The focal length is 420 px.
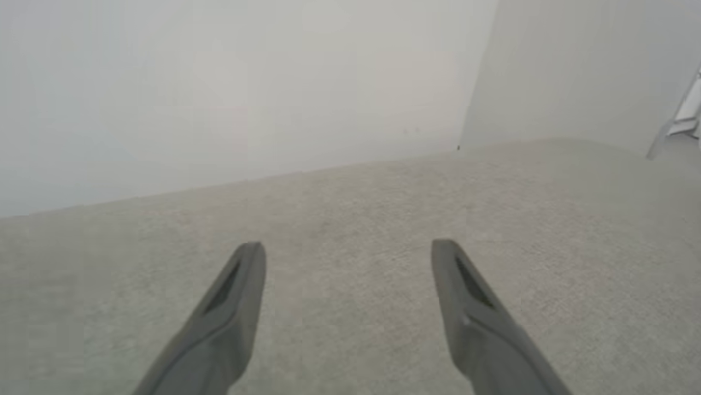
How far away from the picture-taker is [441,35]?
0.58 metres

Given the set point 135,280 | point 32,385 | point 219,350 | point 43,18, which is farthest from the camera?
point 43,18

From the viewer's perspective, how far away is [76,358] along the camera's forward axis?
0.18 meters

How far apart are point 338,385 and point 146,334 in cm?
9.0

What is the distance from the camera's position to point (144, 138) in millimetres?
426

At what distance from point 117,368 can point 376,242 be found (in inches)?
6.06

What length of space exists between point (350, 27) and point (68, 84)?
0.30 meters

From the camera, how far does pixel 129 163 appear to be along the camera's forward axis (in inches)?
16.91

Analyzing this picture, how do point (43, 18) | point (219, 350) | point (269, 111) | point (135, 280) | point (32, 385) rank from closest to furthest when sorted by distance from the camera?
point (219, 350), point (32, 385), point (135, 280), point (43, 18), point (269, 111)

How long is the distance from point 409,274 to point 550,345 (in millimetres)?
80

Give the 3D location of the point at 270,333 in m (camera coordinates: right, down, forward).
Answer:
(-0.037, 0.063, 0.197)

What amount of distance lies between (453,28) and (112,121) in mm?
455

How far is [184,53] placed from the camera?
1.340 ft

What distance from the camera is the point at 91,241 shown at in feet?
0.83

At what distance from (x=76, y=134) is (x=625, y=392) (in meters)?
0.46

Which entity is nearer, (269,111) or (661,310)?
(661,310)

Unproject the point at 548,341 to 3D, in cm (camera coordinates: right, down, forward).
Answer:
(10.0, 7.2, 21.0)

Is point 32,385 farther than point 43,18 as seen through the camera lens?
No

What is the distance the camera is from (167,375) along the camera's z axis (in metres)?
0.07

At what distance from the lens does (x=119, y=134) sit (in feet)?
1.35

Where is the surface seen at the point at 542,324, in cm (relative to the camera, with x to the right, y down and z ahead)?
(10.1, 6.7, 22.0)

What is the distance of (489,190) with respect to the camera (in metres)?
0.36

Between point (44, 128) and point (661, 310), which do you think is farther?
point (44, 128)
